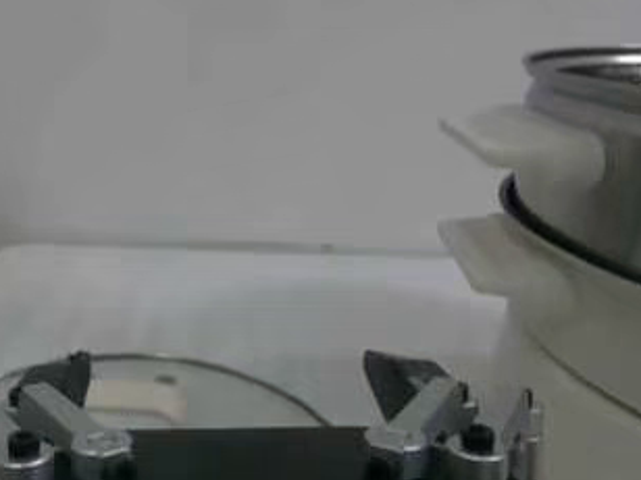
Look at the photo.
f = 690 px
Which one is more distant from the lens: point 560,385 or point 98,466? point 560,385
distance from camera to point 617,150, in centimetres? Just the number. 28.4
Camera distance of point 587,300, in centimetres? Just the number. 31.0
